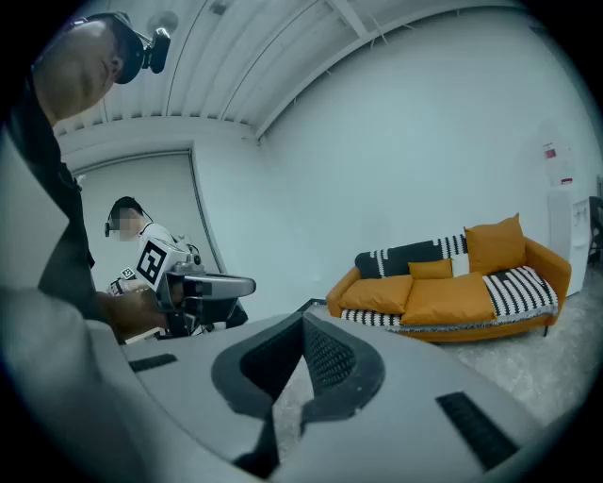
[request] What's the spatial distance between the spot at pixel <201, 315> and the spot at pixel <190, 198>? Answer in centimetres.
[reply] About 176 cm apart.
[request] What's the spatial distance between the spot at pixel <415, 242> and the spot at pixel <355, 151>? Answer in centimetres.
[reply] About 105 cm apart.
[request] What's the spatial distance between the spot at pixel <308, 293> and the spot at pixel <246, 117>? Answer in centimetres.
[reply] About 273 cm apart.
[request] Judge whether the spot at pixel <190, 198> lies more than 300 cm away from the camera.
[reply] no
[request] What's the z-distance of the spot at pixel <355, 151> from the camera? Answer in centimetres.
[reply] Somewhere near 122 cm.
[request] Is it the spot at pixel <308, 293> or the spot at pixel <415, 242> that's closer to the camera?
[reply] The spot at pixel <415, 242> is the nearer one.
